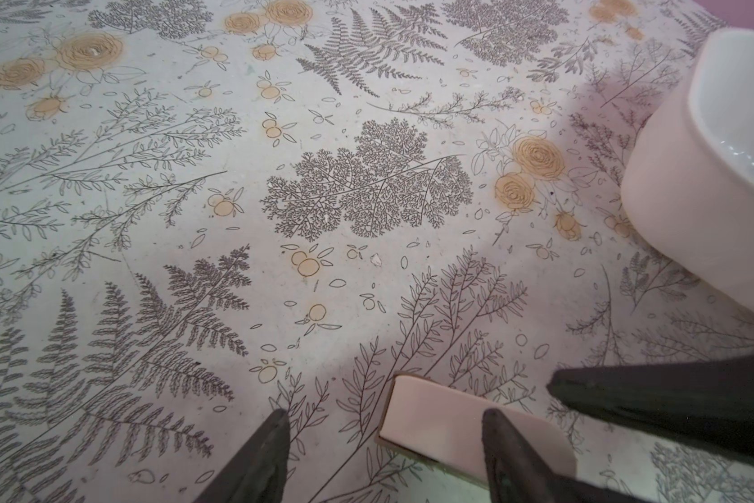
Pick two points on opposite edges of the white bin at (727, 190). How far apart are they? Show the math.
Actual size ≈ 15.7 cm
Edges: (727, 29), (727, 294)
Size in the image = 294 - 29 = 265 px
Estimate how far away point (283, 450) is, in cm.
8.7
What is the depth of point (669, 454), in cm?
14.5
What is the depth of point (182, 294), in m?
0.150
